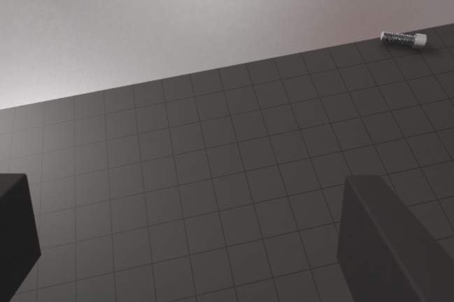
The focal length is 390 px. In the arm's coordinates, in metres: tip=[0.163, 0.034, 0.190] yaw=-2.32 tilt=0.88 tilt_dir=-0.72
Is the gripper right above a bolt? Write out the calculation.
Bolt: pixel (404, 39)
Spot straight below the gripper: (217, 298)
Gap right in the image ≈ 0.154 m
Gap up in the image ≈ 0.199 m
Image right, in the arm's axes = (cos(yaw), sin(yaw)) = (cos(-2.32), sin(-2.32)) = (-0.681, -0.732)
Image up, in the arm's axes = (-sin(yaw), cos(yaw)) = (0.732, -0.681)
Move = gap right × image right + gap up × image up = 0.154 × (-0.681, -0.732) + 0.199 × (0.732, -0.681) = (0.041, -0.248) m
Target = tip + move = (0.163, 0.034) + (0.041, -0.248) = (0.204, -0.214) m
Length of the move = √(0.041² + (-0.248)²) = 0.251 m
Lined up (within 0.02 m)? 0.251 ≥ 0.02, so no
